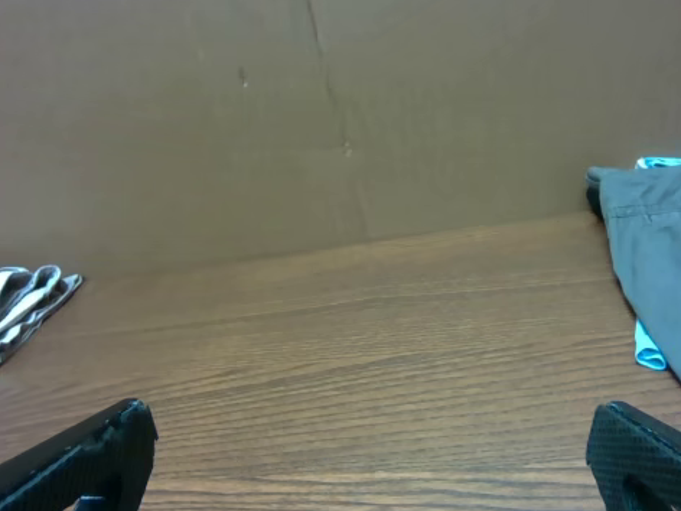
Prompt: Give me the range from the camera to point (375, 244).
(A) 121 centimeters
(B) 63 centimeters
(C) 229 centimeters
Response: B

Prompt: Say the depth of point (153, 32).
(A) 219 centimeters
(B) 110 centimeters
(C) 55 centimeters
(D) 28 centimeters
Response: C

Prompt: Tell me the distance from the camera to point (554, 19).
(A) 23 centimeters
(B) 49 centimeters
Response: B

